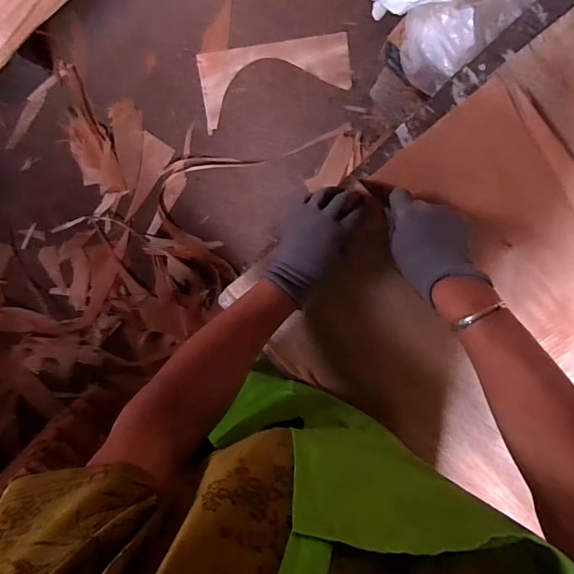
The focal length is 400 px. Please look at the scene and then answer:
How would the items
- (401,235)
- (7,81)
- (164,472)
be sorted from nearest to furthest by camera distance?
(164,472), (401,235), (7,81)

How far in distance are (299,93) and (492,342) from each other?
1.058 meters

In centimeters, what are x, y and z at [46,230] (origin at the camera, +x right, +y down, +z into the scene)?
(-80.1, -19.3, 133.6)

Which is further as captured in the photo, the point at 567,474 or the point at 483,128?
the point at 483,128

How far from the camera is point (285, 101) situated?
46.86 inches

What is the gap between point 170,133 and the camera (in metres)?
1.232

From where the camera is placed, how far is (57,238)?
1318mm

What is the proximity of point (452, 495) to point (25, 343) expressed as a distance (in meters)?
1.458

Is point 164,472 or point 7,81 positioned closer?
point 164,472

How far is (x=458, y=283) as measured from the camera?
39.4 centimetres

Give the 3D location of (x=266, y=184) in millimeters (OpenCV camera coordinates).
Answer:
(-66, -335, 1272)

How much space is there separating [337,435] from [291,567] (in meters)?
0.120

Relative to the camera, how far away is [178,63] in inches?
46.41

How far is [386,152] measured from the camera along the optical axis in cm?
48.3

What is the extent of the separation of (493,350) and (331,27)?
1.169 meters

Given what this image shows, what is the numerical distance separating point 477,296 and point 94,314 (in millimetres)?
1271

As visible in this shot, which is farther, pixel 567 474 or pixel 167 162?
pixel 167 162

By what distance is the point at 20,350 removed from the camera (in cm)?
136.8

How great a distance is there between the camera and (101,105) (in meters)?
1.206

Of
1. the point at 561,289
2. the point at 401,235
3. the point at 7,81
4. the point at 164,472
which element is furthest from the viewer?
the point at 7,81

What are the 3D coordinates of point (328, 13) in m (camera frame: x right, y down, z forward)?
(0.127, -0.841, 1.155)

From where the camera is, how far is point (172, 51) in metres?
1.170

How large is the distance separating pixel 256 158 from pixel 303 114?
201 millimetres
